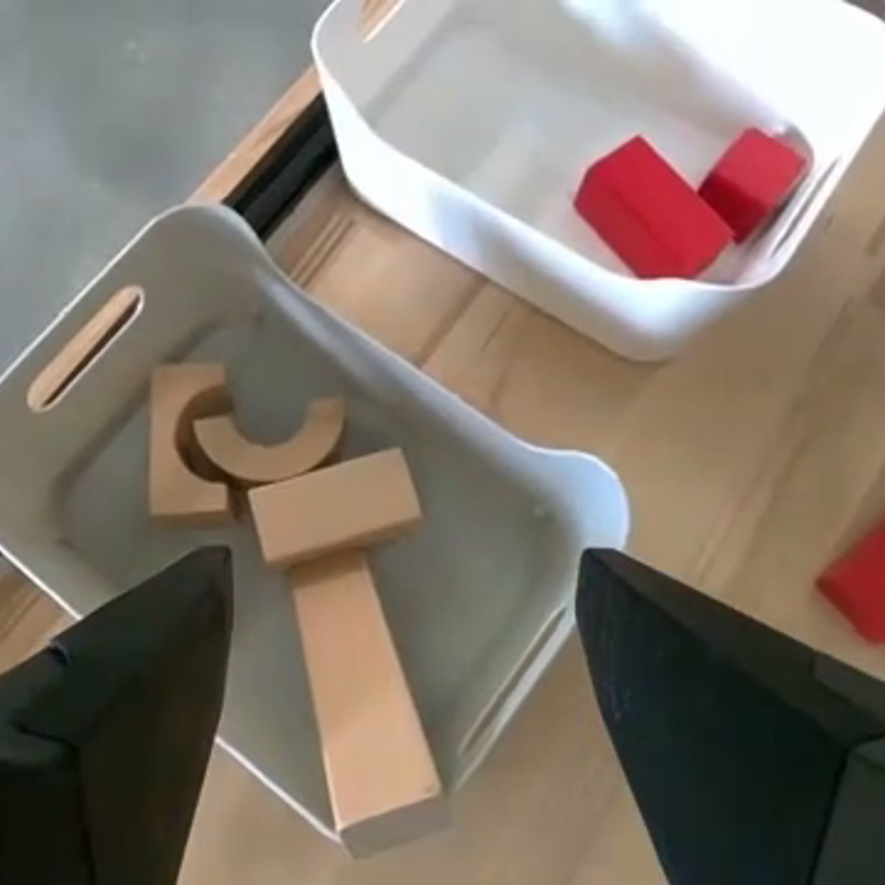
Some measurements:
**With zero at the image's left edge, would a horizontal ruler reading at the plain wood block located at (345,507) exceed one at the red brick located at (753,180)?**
No

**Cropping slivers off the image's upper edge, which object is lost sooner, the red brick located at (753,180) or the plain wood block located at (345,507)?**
The red brick

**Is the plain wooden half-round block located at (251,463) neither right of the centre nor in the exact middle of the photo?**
Yes

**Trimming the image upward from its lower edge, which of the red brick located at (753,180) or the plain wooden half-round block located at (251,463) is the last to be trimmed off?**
The red brick

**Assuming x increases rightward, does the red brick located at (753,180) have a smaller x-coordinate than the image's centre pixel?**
No

